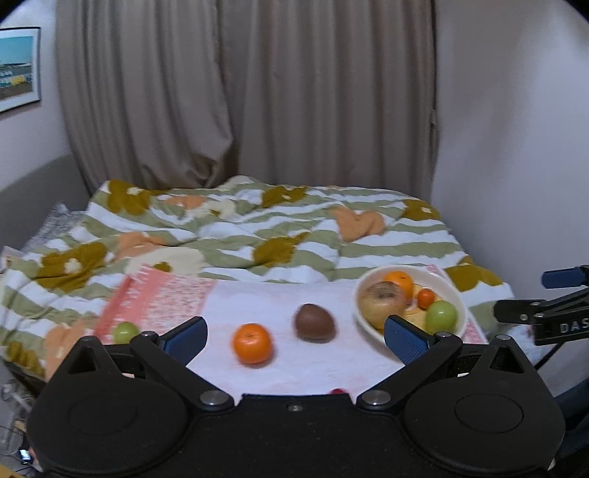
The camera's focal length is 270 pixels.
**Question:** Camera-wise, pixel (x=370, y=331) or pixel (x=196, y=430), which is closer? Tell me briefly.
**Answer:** Pixel (x=196, y=430), I think.

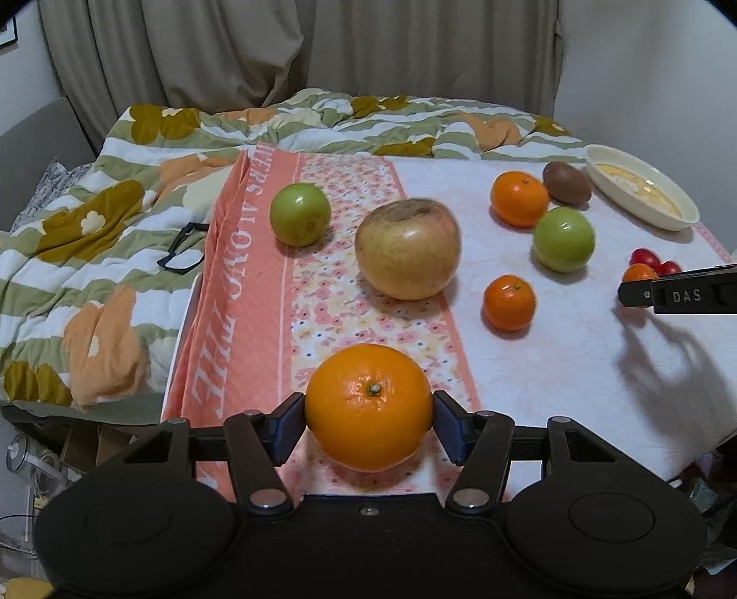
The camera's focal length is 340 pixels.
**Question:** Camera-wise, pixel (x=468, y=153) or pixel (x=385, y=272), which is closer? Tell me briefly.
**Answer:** Pixel (x=385, y=272), I think.

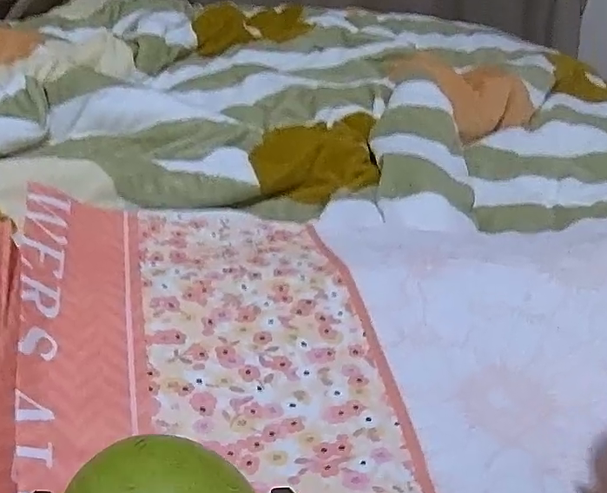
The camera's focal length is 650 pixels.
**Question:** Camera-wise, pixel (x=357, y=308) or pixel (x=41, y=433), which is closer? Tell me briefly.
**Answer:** Pixel (x=41, y=433), I think.

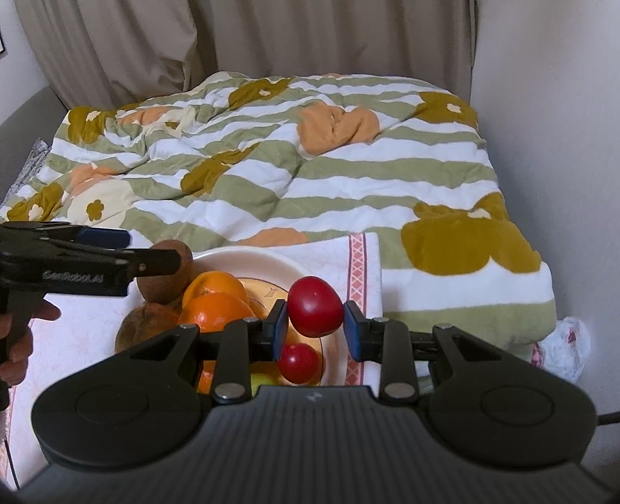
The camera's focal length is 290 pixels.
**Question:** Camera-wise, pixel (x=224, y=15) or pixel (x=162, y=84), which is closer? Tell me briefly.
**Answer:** Pixel (x=224, y=15), I think.

